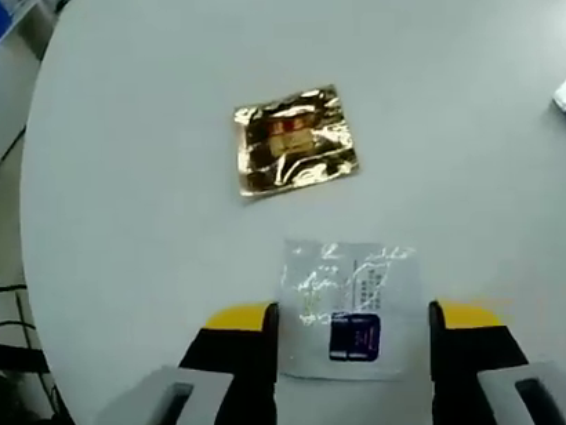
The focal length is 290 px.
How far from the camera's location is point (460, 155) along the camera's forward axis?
0.135 meters

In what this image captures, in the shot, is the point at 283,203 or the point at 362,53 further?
the point at 362,53

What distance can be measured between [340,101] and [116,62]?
23.9cm

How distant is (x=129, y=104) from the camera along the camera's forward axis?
0.672ft

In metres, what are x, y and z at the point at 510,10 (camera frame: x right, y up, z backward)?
(0.210, 0.195, -0.166)

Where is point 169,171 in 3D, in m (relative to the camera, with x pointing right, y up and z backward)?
(-0.072, 0.023, -0.171)

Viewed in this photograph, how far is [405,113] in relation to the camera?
150 millimetres

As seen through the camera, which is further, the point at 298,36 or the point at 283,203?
the point at 298,36

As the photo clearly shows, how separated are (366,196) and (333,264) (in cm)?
3.7

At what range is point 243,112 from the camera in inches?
6.83

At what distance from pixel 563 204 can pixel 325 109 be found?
15.7 cm

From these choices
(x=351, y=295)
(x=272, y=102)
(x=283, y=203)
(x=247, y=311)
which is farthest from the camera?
(x=272, y=102)

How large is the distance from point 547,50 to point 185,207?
30.9 centimetres

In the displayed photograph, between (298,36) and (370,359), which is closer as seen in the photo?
(370,359)

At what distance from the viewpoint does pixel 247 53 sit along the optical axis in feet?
0.635

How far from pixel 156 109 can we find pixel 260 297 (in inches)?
5.99

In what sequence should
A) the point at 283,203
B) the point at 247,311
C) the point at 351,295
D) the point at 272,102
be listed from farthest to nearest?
the point at 272,102, the point at 283,203, the point at 351,295, the point at 247,311

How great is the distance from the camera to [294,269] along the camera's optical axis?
0.448 ft

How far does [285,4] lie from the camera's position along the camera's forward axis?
0.211 metres

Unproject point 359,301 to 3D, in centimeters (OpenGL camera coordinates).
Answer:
(3.3, -4.1, -12.5)

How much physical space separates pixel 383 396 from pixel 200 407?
0.090 metres

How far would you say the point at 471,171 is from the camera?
13.1 cm

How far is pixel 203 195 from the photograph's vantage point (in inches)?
6.30
